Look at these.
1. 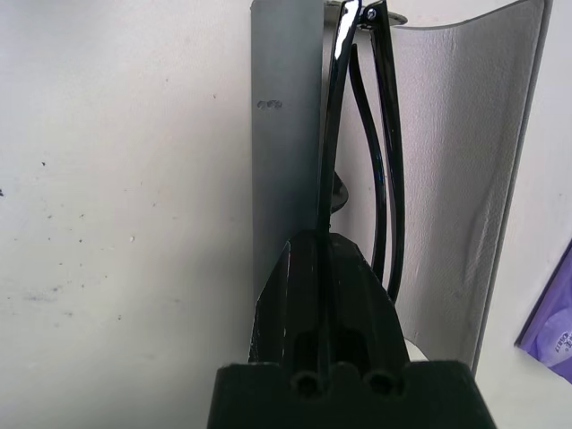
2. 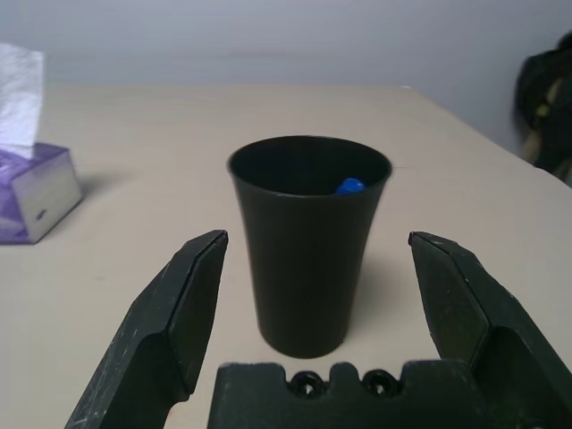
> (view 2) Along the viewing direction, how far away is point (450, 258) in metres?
0.099
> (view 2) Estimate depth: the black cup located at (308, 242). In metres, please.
0.163
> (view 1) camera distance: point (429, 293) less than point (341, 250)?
no
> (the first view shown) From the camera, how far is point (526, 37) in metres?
0.105
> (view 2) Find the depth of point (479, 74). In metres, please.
1.364
